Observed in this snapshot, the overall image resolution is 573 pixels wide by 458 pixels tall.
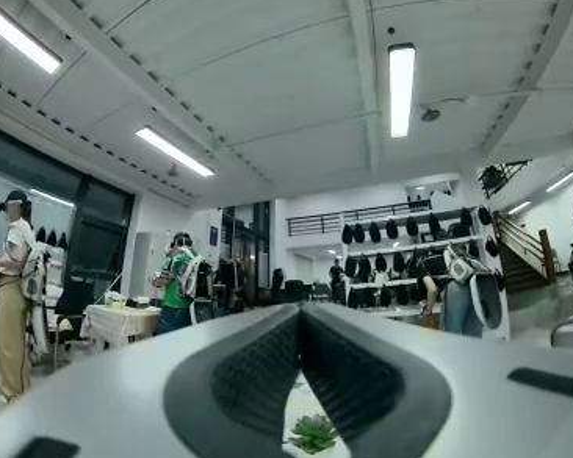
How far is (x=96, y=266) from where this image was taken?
10.196 ft

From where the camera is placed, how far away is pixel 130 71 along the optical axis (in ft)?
5.125

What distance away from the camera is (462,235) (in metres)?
2.594

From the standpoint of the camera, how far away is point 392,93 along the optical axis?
1640mm

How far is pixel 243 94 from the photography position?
6.865 feet

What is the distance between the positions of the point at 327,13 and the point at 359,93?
927 mm

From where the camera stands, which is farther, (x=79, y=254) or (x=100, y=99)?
(x=79, y=254)

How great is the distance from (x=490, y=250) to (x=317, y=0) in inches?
126.01

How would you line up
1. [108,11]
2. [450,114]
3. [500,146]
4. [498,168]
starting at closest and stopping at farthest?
1. [108,11]
2. [450,114]
3. [500,146]
4. [498,168]

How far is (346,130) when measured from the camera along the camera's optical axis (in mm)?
2673

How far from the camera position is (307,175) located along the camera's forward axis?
3.915 meters

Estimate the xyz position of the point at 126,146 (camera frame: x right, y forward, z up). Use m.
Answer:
(-2.277, 2.840, 1.095)

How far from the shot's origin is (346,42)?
4.918 feet

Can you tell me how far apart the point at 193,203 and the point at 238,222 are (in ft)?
4.135

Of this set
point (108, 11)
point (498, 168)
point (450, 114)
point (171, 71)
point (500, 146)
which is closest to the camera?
point (108, 11)

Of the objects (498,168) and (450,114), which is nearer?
(450,114)

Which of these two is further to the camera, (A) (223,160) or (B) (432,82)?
(A) (223,160)

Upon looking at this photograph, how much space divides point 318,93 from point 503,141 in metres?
2.832

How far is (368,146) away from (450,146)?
4.294ft

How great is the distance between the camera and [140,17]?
1185 millimetres

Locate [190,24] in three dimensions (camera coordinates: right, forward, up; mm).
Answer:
(-753, 1308, 1509)

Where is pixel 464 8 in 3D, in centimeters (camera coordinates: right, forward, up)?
(135.0, 102.9, 160.9)

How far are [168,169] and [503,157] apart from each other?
5.464m
